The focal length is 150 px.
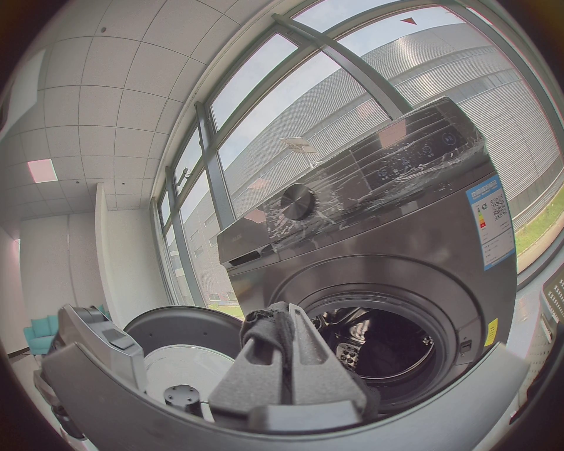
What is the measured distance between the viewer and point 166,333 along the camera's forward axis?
0.238 meters

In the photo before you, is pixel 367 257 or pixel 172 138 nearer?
pixel 367 257

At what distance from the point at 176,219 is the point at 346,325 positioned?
2.684 m

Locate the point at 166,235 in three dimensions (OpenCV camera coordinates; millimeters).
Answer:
(-2601, 237, 2913)

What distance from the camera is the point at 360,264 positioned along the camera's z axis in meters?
0.206

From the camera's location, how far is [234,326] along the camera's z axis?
0.290 meters

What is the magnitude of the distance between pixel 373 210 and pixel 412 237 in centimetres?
6.3

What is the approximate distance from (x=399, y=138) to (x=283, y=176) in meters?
0.960

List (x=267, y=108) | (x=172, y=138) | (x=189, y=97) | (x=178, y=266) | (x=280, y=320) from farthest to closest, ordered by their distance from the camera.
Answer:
(x=178, y=266)
(x=172, y=138)
(x=189, y=97)
(x=267, y=108)
(x=280, y=320)

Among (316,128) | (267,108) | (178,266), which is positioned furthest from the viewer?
(178,266)

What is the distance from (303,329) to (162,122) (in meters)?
2.680

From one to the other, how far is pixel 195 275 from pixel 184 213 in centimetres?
98.8

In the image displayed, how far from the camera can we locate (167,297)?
252.7cm

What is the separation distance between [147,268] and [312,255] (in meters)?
3.779

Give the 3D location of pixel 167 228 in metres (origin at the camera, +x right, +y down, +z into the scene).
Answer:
(-2.438, 0.075, 2.773)

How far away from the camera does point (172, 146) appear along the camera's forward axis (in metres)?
2.013

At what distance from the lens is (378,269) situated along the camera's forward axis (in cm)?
19.2

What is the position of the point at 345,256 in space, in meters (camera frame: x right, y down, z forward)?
(0.094, 0.047, 0.215)

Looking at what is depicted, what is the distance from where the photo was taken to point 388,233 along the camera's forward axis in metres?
0.176

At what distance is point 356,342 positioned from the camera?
1.547 feet

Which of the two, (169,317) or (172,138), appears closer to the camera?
(169,317)

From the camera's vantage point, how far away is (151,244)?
2768 millimetres

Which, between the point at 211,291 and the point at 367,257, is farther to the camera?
the point at 211,291
